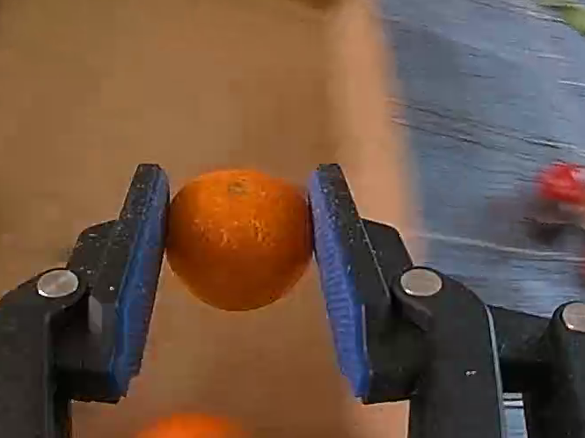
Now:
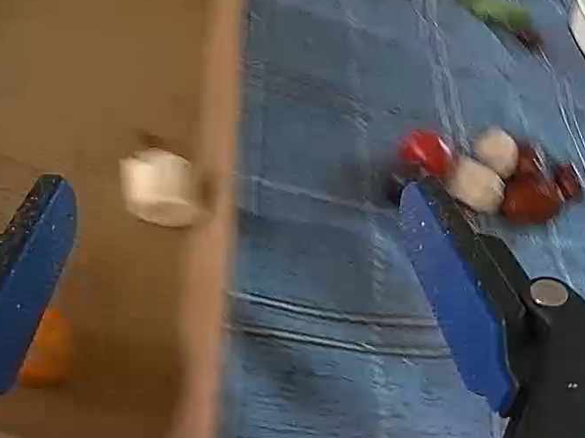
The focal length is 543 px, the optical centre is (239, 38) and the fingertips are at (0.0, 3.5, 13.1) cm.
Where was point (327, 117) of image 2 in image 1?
[460, 151]
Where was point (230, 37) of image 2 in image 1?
[363, 64]
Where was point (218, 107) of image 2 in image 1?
[358, 146]
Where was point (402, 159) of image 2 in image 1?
[539, 194]
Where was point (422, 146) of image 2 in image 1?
[559, 178]
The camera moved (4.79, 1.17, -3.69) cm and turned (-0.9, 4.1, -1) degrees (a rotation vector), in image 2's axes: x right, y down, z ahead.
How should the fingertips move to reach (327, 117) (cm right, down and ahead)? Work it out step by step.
Same point in image 1: (460, 151)
Lens distortion: too large to triangulate
Estimated depth ≈ 32.1 cm
Right of the camera = (x - centre x) · depth / focal length = (327 - 239) · 32.1 / 543 = 5.2 cm
Down from the camera = (y - centre y) · depth / focal length = (117 - 38) · 32.1 / 543 = 4.7 cm
Offset = (right, down, depth) - fingertips = (5.2, 4.7, 32.1) - (0.0, 3.5, 13.1) = (5.2, 1.2, 19.0) cm
Between the fingers? no
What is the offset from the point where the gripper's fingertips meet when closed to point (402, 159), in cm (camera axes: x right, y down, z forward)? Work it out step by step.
Same point in image 1: (539, 194)
Lens distortion: too large to triangulate
Estimated depth ≈ 29.7 cm
Right of the camera ≈ 9.4 cm
Down from the camera ≈ 7.0 cm
Offset = (right, down, depth) - fingertips = (9.4, 7.0, 29.7) - (0.0, 3.5, 13.1) = (9.4, 3.5, 16.6) cm
Between the fingers? no
